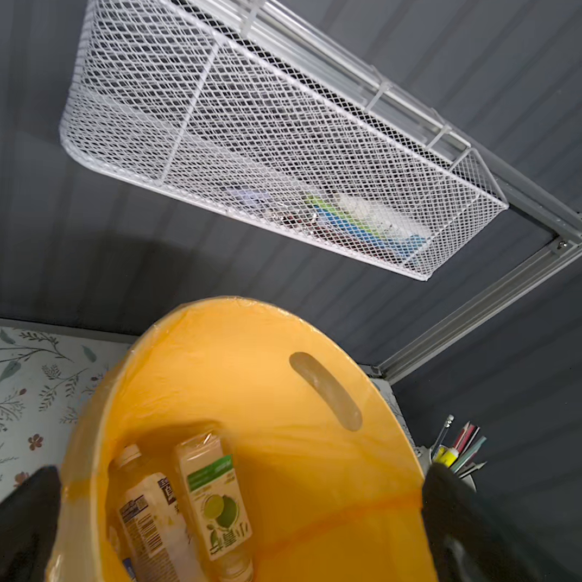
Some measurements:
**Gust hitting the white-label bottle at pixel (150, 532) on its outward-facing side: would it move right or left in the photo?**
right

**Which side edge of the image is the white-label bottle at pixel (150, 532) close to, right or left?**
left

